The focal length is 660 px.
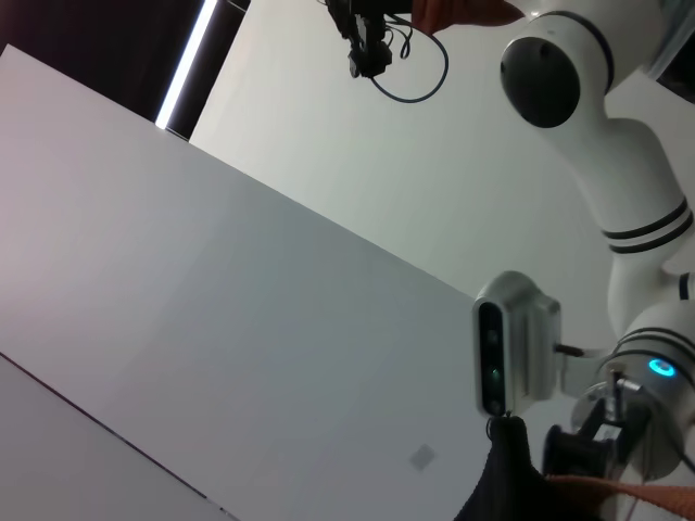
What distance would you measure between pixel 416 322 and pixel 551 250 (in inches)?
51.51

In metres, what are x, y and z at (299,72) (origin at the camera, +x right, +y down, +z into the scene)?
(-0.144, -0.670, 2.314)

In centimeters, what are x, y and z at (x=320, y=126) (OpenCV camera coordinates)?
(-6.7, -47.3, 227.1)

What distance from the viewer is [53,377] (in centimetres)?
95.7

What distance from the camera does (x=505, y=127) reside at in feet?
6.83

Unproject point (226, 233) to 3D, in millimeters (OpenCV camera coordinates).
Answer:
(-157, -41, 912)

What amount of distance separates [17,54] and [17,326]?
16.10 inches

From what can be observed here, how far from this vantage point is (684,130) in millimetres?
1787

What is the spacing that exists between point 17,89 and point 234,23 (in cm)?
204.9

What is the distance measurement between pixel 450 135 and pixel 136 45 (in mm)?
1571

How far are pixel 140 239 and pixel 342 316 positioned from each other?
1.028 ft

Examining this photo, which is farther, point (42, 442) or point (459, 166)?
point (459, 166)

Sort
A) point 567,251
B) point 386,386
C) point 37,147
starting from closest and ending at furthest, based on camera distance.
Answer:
1. point 386,386
2. point 37,147
3. point 567,251

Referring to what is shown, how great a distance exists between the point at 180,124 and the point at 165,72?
268 millimetres

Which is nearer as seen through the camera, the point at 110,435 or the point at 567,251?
the point at 110,435

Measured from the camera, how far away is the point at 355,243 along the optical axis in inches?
34.13

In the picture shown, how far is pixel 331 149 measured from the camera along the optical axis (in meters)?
2.25

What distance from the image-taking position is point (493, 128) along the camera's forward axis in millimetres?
2091

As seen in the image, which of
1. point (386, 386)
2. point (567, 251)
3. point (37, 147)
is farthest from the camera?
point (567, 251)

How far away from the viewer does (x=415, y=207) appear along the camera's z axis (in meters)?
2.16

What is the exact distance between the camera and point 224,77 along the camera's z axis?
7.891 feet

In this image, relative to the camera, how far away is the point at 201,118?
243.8 centimetres

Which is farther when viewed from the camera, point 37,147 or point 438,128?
point 438,128
